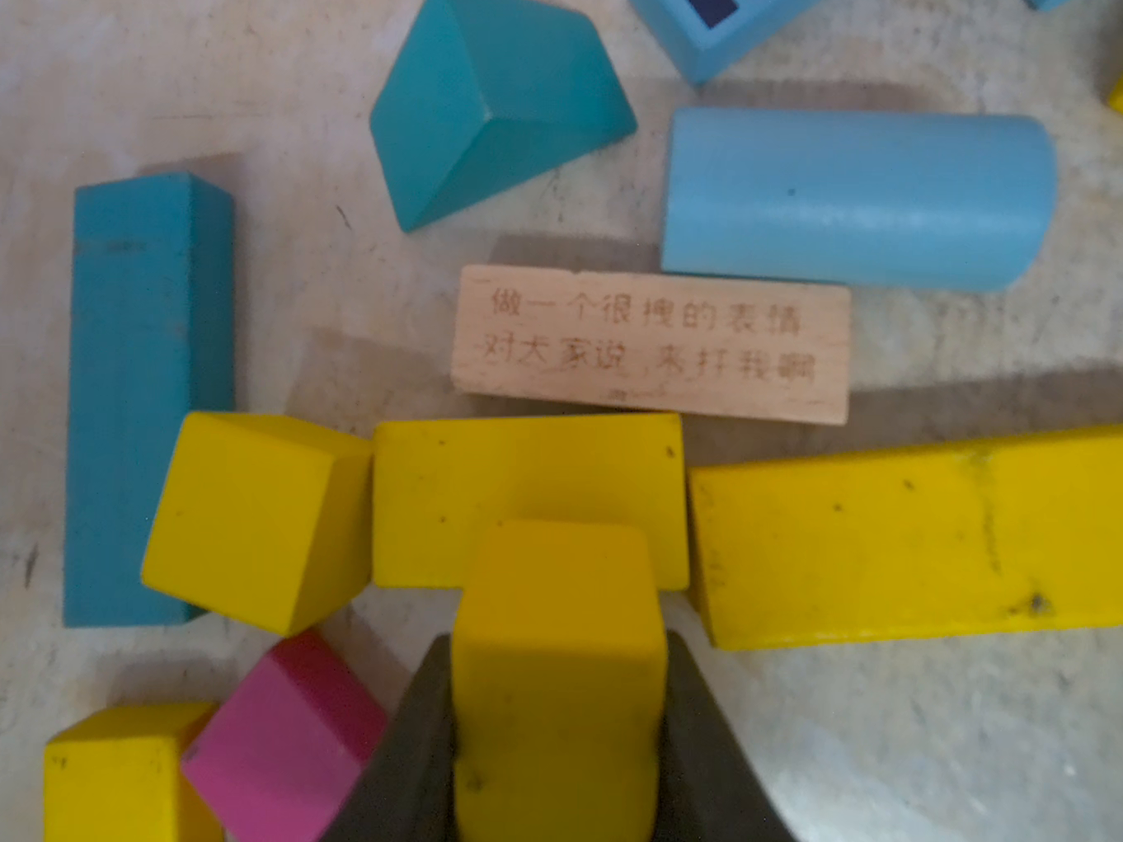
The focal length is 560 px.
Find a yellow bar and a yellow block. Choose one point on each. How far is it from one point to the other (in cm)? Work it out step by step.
Yellow bar: at (556, 468), depth ≈ 10.5 cm
Yellow block: at (1089, 527), depth ≈ 9.3 cm
Gap across the image ≈ 9.0 cm
Depth gap = 10.5 − 9.3 = 1.2 cm
Distance = √(gap across the image² + depth gap²) = √(9.0² + 1.2²) = 9.1 cm
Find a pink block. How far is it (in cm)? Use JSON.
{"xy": [275, 760], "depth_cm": 10.6}
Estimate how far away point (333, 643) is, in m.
0.122
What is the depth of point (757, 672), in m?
0.111
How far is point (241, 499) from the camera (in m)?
0.097
